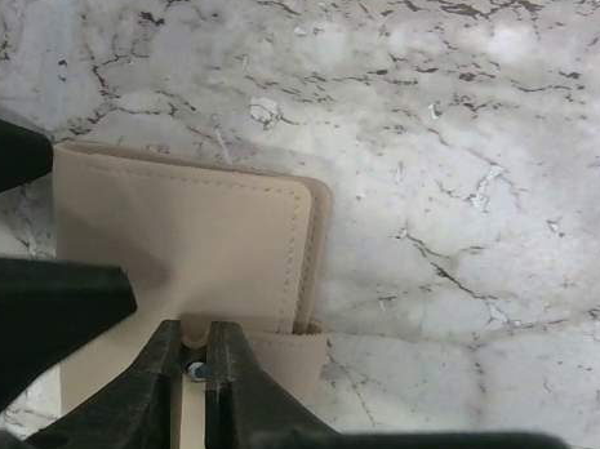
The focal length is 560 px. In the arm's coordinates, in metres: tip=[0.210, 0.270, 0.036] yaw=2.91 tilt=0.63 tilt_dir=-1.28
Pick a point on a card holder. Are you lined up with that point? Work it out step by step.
Card holder: pixel (208, 230)
Going straight down, the gripper lands at: (215, 314)
Offset right in the image ≈ -0.003 m
Offset up in the image ≈ 0.024 m
Image right, in the arm's axes = (cos(yaw), sin(yaw)) = (cos(2.91), sin(2.91)) = (-0.973, 0.230)
Image up, in the arm's axes = (-sin(yaw), cos(yaw)) = (-0.230, -0.973)
Move = offset right × image right + offset up × image up = -0.003 × (-0.973, 0.230) + 0.024 × (-0.230, -0.973) = (-0.003, -0.024) m
Target = tip + move = (0.210, 0.270) + (-0.003, -0.024) = (0.207, 0.246) m
Distance to move = √((-0.003)² + (-0.024)²) = 0.024 m
Lined up (within 0.02 m)? 0.024 ≥ 0.02, so no
